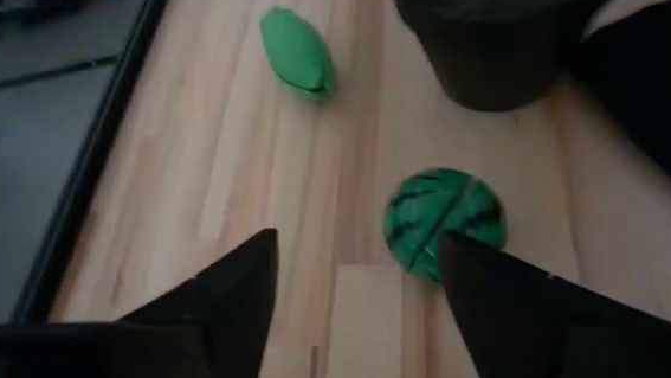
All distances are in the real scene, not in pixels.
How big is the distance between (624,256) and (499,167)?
80 mm

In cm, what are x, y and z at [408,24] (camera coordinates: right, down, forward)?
(4.0, -8.9, 20.7)

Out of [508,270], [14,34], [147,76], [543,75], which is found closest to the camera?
[508,270]

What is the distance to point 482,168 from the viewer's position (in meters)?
0.248

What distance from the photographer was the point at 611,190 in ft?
0.717

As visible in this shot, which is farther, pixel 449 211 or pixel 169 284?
pixel 169 284

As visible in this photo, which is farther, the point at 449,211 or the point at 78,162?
the point at 78,162

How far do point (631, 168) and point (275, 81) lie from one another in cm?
27.0

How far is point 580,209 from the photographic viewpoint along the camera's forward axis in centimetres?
21.9

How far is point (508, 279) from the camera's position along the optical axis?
0.075 meters

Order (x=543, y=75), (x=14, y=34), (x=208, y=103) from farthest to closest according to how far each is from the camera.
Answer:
(x=14, y=34) > (x=208, y=103) > (x=543, y=75)

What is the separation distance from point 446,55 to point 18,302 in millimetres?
382

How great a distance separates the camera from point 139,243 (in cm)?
31.5

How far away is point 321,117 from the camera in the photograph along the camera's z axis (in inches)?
12.16

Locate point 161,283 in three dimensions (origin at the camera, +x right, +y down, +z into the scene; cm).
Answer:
(-13.4, 7.2, 29.1)

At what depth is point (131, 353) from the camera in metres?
0.039

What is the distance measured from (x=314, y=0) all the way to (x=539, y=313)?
0.378m

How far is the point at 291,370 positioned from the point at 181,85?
297 mm

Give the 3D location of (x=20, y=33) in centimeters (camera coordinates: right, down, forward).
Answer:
(-255.6, -125.9, 300.3)

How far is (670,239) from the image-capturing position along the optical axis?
0.654 feet

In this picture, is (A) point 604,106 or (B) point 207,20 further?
(B) point 207,20

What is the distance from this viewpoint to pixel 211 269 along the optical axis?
0.078 metres
